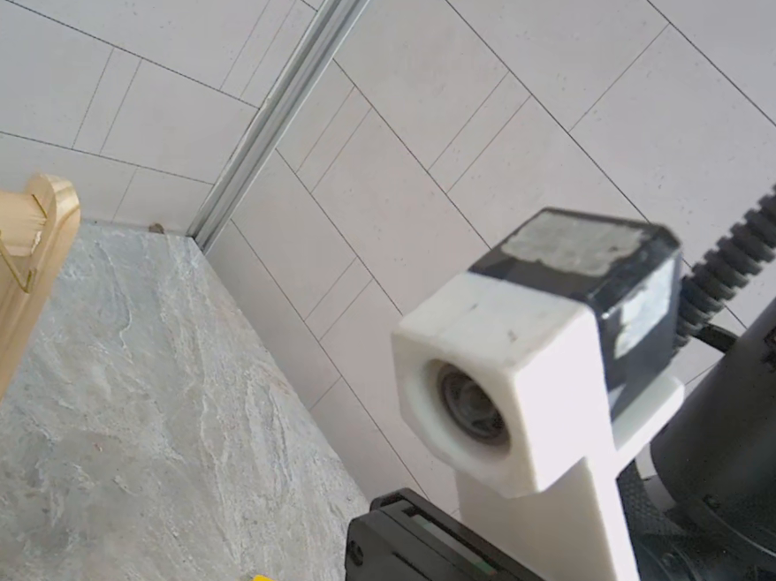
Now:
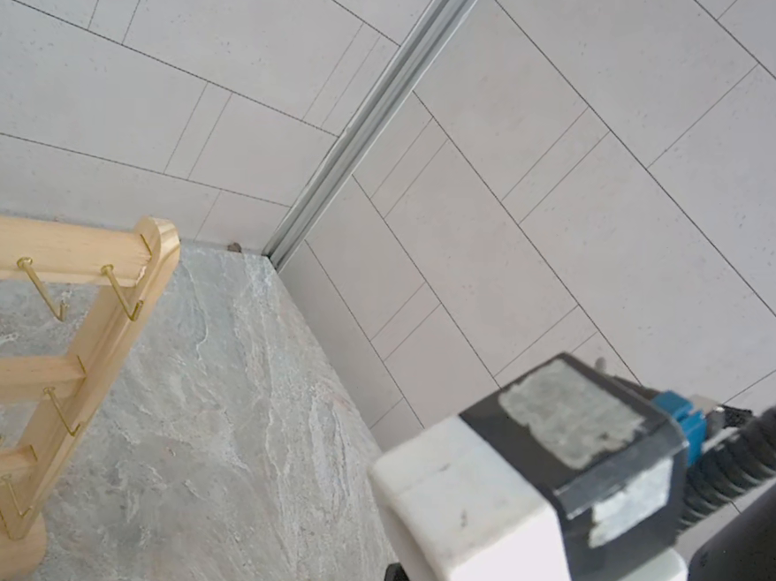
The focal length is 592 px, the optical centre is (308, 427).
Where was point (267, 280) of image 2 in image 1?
[193, 262]
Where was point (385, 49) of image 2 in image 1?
[303, 14]
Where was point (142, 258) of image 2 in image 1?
[36, 221]
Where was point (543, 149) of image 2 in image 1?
[468, 116]
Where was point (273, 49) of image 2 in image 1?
[183, 11]
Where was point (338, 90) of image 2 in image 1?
[255, 58]
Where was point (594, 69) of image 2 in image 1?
[513, 32]
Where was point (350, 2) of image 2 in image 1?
out of view
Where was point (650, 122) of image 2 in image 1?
[570, 85]
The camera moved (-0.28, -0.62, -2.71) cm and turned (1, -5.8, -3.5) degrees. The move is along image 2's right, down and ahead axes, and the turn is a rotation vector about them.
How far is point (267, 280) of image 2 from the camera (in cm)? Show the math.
Match in image 1: (193, 262)
Lens distortion: small, but non-square pixels can throw off triangulation
Depth by eye: about 87.4 cm
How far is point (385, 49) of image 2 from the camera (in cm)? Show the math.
Match in image 1: (303, 14)
Lens distortion: small, but non-square pixels can throw off triangulation
Depth by eye: about 74.9 cm
